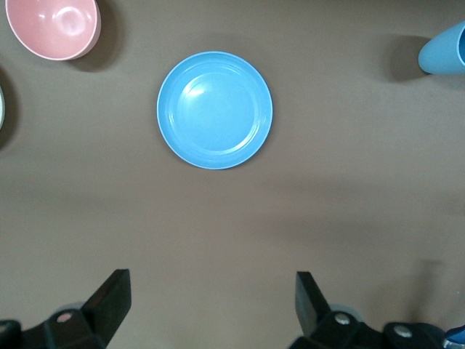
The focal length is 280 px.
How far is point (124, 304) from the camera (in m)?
0.14
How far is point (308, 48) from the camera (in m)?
0.48
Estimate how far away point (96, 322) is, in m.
0.11
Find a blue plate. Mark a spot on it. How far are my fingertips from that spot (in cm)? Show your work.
Where the fingertips would meet: at (215, 278), depth ~ 16.4 cm
Blue plate: at (215, 110), depth ~ 49.8 cm
Forward = object depth - fingertip depth = 49.8 - 16.4 = 33.4 cm
Right of the fingertips ~ -2.3 cm
Down from the fingertips ~ -17.4 cm
Distance = sqrt(forward**2 + right**2 + down**2) = sqrt(33.4**2 + (-2.3)**2 + (-17.4)**2) = 37.7 cm
